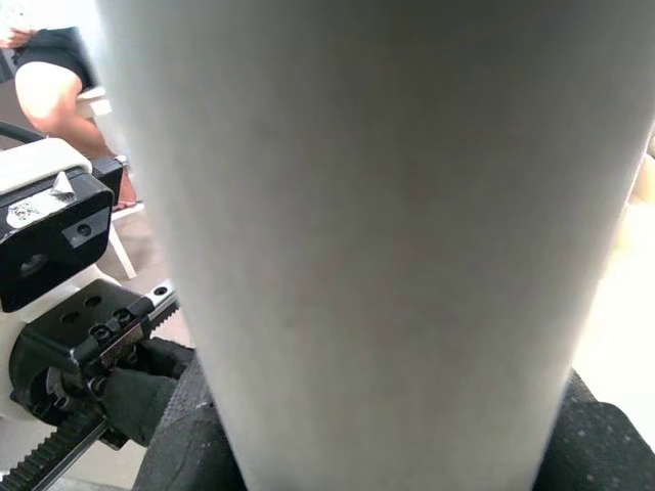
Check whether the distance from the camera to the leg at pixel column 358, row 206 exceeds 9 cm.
no

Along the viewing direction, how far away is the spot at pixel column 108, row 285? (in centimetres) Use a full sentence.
The photo places the spot at pixel column 108, row 285 at a depth of 16.4 cm.

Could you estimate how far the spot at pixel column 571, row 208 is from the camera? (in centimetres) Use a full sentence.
The z-distance from the camera to the spot at pixel column 571, row 208 is 4.5 cm.

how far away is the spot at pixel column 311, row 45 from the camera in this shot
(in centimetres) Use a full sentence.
Measured from the camera, the spot at pixel column 311, row 45 is 3.6 cm away.

